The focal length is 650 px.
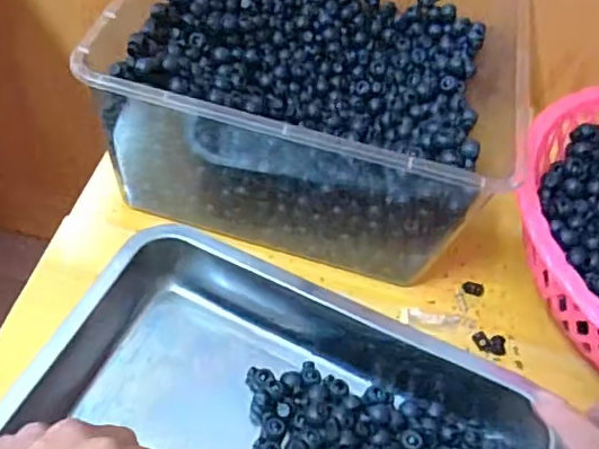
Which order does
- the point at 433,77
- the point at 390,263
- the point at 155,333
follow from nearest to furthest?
1. the point at 155,333
2. the point at 390,263
3. the point at 433,77

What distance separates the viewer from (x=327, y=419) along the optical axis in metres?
0.42

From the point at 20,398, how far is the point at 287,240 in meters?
0.24

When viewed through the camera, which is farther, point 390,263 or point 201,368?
point 390,263

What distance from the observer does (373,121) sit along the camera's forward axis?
0.56 metres

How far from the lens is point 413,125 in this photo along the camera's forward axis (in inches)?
22.15

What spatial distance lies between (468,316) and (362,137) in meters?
0.17

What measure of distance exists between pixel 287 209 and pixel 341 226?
4.2cm

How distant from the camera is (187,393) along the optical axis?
43.8cm

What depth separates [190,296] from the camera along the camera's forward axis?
1.553 ft

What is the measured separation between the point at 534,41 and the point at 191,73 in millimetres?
352

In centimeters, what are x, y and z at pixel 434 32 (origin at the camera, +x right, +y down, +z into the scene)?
(12.0, -17.3, 61.5)

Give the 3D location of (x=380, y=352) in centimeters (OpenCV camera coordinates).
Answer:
(5.8, 9.4, 48.0)

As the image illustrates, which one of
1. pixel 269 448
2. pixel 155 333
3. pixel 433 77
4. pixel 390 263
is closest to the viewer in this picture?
pixel 269 448

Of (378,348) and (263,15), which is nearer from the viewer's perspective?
(378,348)

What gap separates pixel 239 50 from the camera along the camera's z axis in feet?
1.86

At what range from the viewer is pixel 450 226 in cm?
46.0

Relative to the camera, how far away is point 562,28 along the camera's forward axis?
0.65 m

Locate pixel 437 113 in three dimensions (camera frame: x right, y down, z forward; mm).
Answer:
(114, -93, 568)

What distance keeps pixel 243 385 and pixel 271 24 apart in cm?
32.9

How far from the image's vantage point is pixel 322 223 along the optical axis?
49.1 centimetres

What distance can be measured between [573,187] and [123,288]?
13.77 inches

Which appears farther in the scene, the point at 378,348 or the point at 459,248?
the point at 459,248
